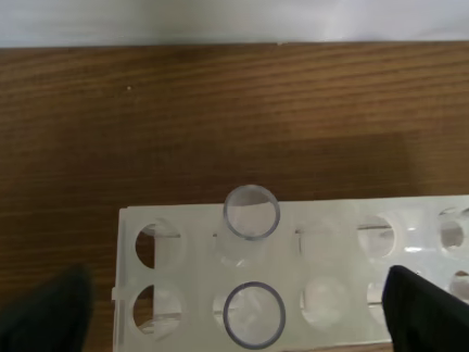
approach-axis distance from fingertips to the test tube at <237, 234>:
38 millimetres.
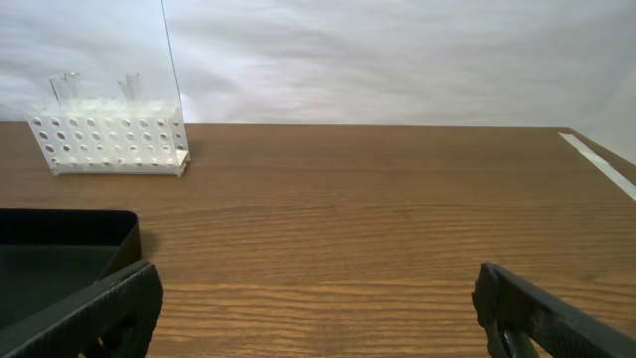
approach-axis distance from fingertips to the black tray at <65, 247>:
184 millimetres.
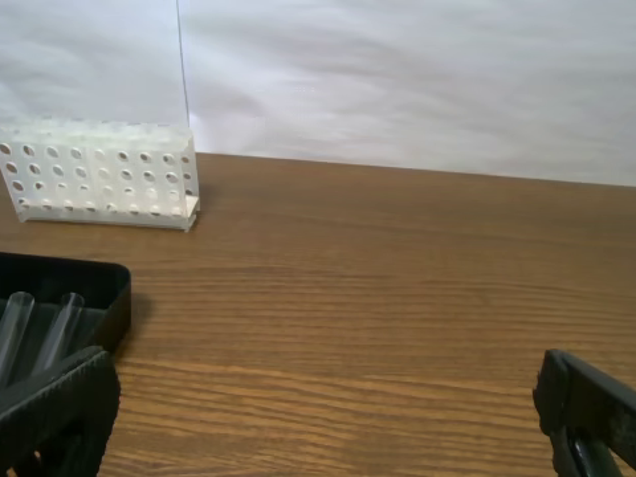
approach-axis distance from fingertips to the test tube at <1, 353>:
151 millimetres.
